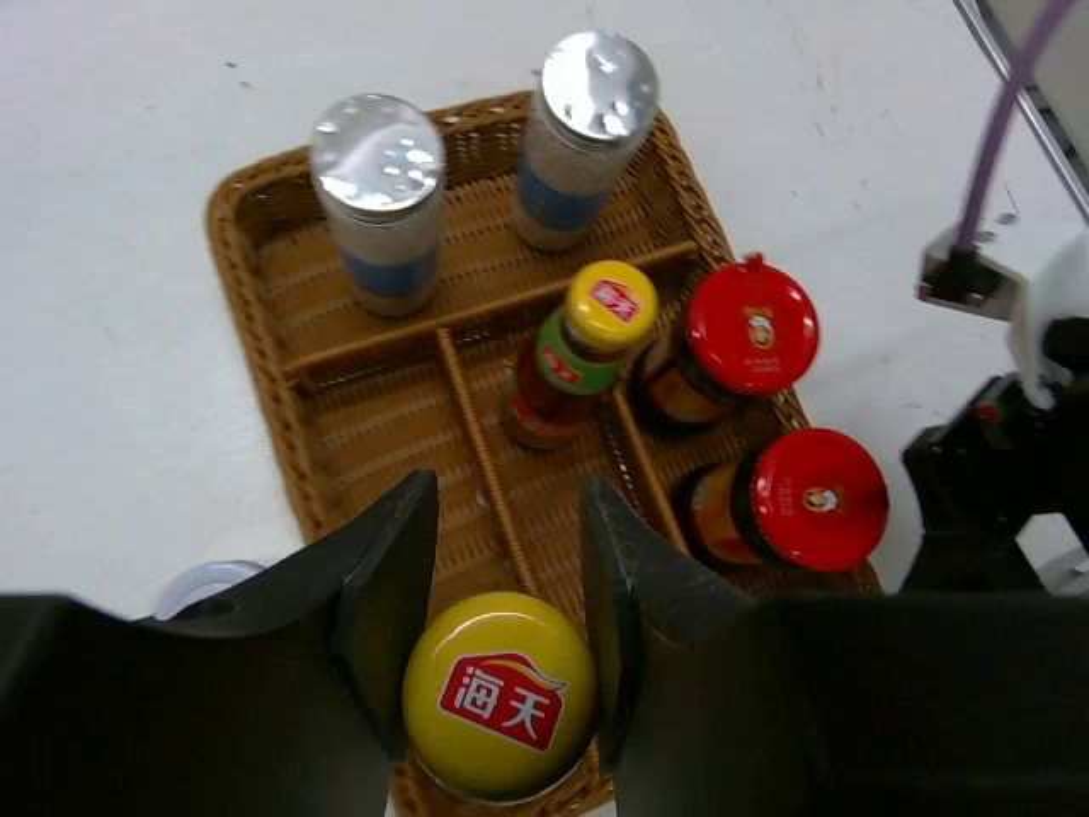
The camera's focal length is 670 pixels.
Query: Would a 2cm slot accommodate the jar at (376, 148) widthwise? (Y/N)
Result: N.
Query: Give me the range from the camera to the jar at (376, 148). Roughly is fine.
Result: 29cm.
